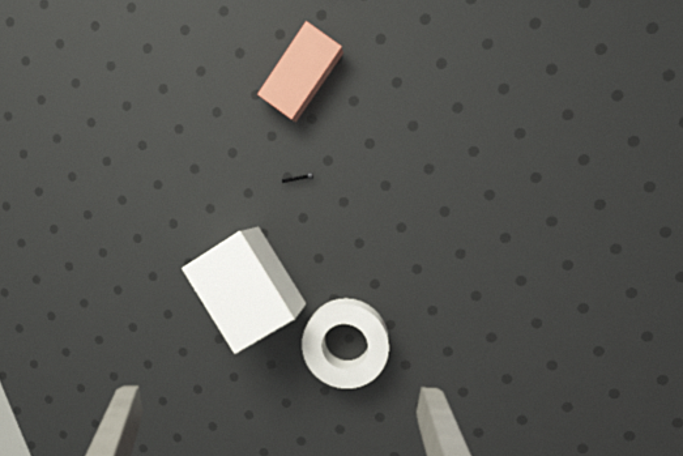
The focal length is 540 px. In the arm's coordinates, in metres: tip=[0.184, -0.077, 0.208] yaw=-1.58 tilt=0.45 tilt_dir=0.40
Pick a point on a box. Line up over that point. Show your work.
Box: at (244, 288)
Spot straight below the gripper: (357, 250)
Gap right in the image ≈ -0.068 m
Gap up in the image ≈ -0.021 m
Image right, in the arm's axes = (cos(yaw), sin(yaw)) = (cos(-1.58), sin(-1.58)) = (-0.009, -1.000)
Image up, in the arm's axes = (-sin(yaw), cos(yaw)) = (1.000, -0.009)
Move = gap right × image right + gap up × image up = -0.068 × (-0.009, -1.000) + (-0.021) × (1.000, -0.009) = (-0.020, 0.068) m
Goal = tip + move = (0.184, -0.077) + (-0.020, 0.068) = (0.164, -0.009) m
Distance to move = √((-0.020)² + 0.068²) = 0.071 m
Lined up before moving (within 0.02 m)? 0.071 ≥ 0.02, so no
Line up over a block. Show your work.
Block: at (301, 71)
Spot straight below the gripper: (357, 250)
Gap right in the image ≈ -0.040 m
Gap up in the image ≈ 0.119 m
Image right, in the arm's axes = (cos(yaw), sin(yaw)) = (cos(-1.58), sin(-1.58)) = (-0.009, -1.000)
Image up, in the arm's axes = (-sin(yaw), cos(yaw)) = (1.000, -0.009)
Move = gap right × image right + gap up × image up = -0.040 × (-0.009, -1.000) + 0.119 × (1.000, -0.009) = (0.119, 0.039) m
Goal = tip + move = (0.184, -0.077) + (0.119, 0.039) = (0.303, -0.038) m
Distance to move = √(0.119² + 0.039²) = 0.125 m
Lined up before moving (within 0.02 m)? 0.125 ≥ 0.02, so no
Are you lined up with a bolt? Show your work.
Bolt: at (298, 178)
Spot straight below the gripper: (357, 250)
Gap right in the image ≈ -0.042 m
Gap up in the image ≈ 0.050 m
Image right, in the arm's axes = (cos(yaw), sin(yaw)) = (cos(-1.58), sin(-1.58)) = (-0.009, -1.000)
Image up, in the arm's axes = (-sin(yaw), cos(yaw)) = (1.000, -0.009)
Move = gap right × image right + gap up × image up = -0.042 × (-0.009, -1.000) + 0.050 × (1.000, -0.009) = (0.050, 0.042) m
Goal = tip + move = (0.184, -0.077) + (0.050, 0.042) = (0.234, -0.035) m
Distance to move = √(0.050² + 0.042²) = 0.065 m
Lined up (within 0.02 m)? 0.065 ≥ 0.02, so no
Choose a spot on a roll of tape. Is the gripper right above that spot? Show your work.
Roll of tape: at (336, 366)
Spot straight below the gripper: (357, 250)
Gap right in the image ≈ -0.011 m
Gap up in the image ≈ -0.079 m
Image right, in the arm's axes = (cos(yaw), sin(yaw)) = (cos(-1.58), sin(-1.58)) = (-0.009, -1.000)
Image up, in the arm's axes = (-sin(yaw), cos(yaw)) = (1.000, -0.009)
Move = gap right × image right + gap up × image up = -0.011 × (-0.009, -1.000) + (-0.079) × (1.000, -0.009) = (-0.079, 0.012) m
Goal = tip + move = (0.184, -0.077) + (-0.079, 0.012) = (0.105, -0.065) m
Distance to move = √((-0.079)² + 0.012²) = 0.080 m
Lined up (within 0.02 m)? 0.080 ≥ 0.02, so no
